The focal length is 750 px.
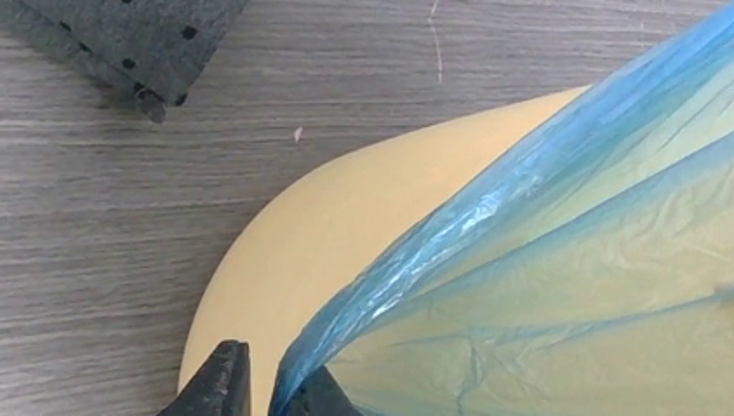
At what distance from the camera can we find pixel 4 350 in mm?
237

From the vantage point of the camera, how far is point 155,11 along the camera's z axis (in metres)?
0.23

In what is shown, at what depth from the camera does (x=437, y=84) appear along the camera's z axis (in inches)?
13.83

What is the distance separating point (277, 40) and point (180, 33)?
0.08 meters

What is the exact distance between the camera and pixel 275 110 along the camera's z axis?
30.2 cm

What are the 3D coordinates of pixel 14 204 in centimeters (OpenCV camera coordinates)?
(-11.9, -0.1, 24.2)

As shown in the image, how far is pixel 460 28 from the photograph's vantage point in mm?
361

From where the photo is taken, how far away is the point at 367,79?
0.33 metres

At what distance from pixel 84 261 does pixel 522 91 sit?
228 millimetres

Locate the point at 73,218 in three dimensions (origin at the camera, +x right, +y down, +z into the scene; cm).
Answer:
(-10.3, 0.3, 25.4)

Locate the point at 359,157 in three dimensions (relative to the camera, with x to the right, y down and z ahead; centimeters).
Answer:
(-0.4, -2.0, 31.4)

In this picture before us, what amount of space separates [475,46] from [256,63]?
4.59 inches

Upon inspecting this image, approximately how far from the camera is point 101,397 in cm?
25.6

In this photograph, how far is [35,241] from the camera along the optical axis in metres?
0.25

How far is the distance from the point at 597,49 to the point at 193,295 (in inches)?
10.07

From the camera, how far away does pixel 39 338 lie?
24.4cm

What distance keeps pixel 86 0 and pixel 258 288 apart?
113 millimetres

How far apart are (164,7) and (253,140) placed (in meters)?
0.08
